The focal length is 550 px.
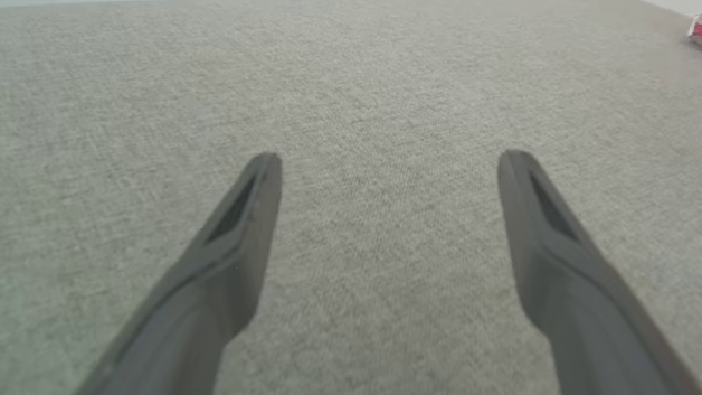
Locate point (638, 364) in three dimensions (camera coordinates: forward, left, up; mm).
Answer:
(67, -36, -21)

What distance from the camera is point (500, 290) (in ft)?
0.44

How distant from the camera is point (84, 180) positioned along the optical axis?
136 mm

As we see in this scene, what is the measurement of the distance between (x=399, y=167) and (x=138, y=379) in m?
0.11

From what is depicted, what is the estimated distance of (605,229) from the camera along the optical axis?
0.17 metres

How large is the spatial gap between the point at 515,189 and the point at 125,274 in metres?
0.08

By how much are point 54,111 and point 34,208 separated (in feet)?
0.14

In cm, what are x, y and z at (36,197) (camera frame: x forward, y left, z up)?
(13.0, 7.3, 0.0)

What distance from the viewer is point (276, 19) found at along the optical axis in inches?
9.97

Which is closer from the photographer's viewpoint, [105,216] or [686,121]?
[105,216]

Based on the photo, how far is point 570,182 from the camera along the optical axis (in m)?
0.18

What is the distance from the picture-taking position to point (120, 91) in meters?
0.17

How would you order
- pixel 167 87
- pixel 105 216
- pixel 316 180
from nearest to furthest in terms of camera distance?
pixel 105 216 → pixel 316 180 → pixel 167 87

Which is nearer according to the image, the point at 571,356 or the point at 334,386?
the point at 571,356

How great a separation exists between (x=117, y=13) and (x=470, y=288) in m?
0.19

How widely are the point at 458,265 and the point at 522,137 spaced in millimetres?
85

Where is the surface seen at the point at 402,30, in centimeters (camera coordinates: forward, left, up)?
(27.2, -2.7, 8.6)

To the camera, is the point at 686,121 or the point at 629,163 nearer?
the point at 629,163

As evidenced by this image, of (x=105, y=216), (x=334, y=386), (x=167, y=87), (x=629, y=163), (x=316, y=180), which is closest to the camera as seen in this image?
(x=334, y=386)

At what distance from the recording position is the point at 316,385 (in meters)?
0.11

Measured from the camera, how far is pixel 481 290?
0.13 metres

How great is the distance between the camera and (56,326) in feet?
0.35

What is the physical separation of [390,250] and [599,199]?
8.6cm
